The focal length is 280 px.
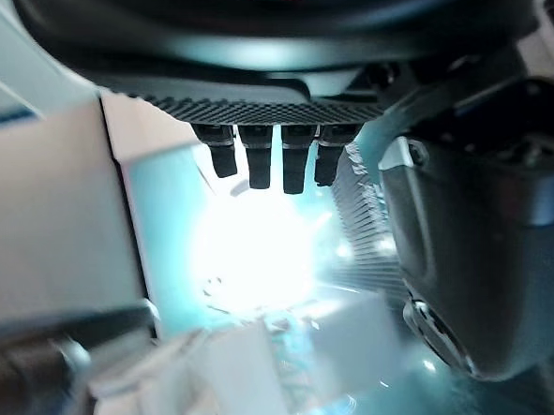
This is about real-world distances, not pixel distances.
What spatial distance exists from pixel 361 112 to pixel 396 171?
2.0 cm

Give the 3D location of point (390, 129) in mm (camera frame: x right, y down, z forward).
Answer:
(23, -16, 58)

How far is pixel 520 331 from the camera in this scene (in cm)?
5.0

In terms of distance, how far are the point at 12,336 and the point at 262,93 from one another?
16.9cm

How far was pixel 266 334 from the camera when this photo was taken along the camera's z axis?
0.918 meters

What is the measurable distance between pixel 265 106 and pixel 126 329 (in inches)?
8.23

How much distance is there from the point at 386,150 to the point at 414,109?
0.039 ft

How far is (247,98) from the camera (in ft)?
0.215

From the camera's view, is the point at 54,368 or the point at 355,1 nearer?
the point at 355,1

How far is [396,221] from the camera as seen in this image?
0.224 feet

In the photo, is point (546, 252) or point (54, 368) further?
point (54, 368)

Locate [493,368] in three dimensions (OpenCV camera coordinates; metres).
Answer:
(0.048, 0.036, 0.060)

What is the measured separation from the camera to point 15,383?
0.116 meters

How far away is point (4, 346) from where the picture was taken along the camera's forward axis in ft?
0.420

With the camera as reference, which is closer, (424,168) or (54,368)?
(424,168)

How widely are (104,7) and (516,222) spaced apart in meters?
0.070

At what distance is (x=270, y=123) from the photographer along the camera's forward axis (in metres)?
0.082

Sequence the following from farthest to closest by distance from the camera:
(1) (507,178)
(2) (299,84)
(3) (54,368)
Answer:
(3) (54,368), (2) (299,84), (1) (507,178)

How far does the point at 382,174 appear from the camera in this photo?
69 mm

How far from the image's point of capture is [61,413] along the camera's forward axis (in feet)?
0.454

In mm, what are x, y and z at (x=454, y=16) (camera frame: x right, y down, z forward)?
(24, -26, 39)

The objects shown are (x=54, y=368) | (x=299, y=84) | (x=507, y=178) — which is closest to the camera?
(x=507, y=178)

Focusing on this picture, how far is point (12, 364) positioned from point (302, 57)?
0.540ft
